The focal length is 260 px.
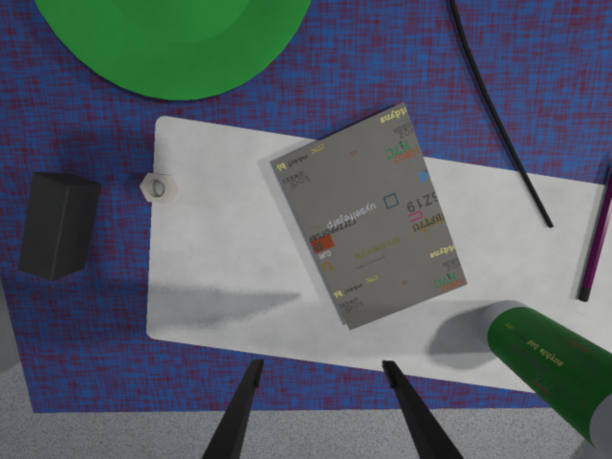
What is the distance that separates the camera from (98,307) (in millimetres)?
275

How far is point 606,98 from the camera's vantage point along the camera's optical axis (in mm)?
234

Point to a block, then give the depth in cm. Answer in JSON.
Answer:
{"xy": [57, 225], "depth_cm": 22.2}

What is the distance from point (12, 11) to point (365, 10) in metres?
0.303

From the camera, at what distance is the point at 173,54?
22.4cm

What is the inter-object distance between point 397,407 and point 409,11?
0.392 meters

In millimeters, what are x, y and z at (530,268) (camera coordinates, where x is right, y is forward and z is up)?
(224, 262, -39)

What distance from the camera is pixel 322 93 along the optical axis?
0.235 metres

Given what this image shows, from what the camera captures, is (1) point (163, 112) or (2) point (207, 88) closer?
(2) point (207, 88)

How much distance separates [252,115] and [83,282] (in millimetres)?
243

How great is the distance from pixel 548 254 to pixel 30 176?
1.671ft

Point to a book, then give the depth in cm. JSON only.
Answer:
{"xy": [373, 217], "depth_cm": 24.2}

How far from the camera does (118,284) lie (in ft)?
0.887

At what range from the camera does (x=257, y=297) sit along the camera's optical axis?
0.270 m

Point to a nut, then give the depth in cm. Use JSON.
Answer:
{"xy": [152, 191], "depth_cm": 24.5}

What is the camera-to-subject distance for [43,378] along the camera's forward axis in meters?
0.291

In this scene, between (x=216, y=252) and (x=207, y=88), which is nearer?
(x=207, y=88)

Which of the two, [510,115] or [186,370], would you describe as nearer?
[510,115]

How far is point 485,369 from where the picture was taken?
283mm

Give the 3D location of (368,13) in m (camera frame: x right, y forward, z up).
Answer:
(0.053, 0.224, 0.184)

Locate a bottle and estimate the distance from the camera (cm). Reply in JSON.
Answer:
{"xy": [555, 366], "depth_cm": 19.2}

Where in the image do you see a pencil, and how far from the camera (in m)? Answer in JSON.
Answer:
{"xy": [597, 244], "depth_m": 0.251}
